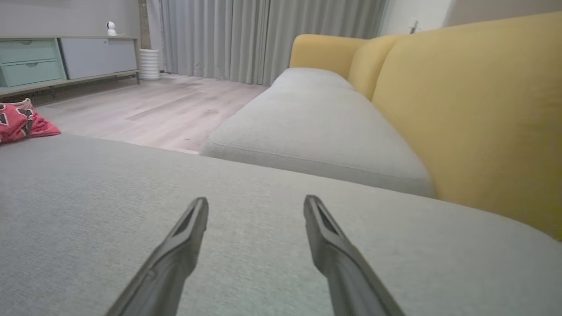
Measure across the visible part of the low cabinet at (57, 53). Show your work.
Actual size ~ 36.6 cm
Endpoints: (55, 36), (61, 84)
Size in the image = sqrt((61 - 55)**2 + (84 - 36)**2) = 48 px
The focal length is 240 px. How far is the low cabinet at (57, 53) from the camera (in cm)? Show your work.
Depth = focal length * actual size / size in the image = 240 * 36.6 / 48 = 183.0 cm
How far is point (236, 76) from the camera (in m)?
3.62
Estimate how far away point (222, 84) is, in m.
3.31
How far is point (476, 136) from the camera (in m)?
0.47
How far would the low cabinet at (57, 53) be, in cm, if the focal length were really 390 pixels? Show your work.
Depth = focal length * actual size / size in the image = 390 * 36.6 / 48 = 297.4 cm
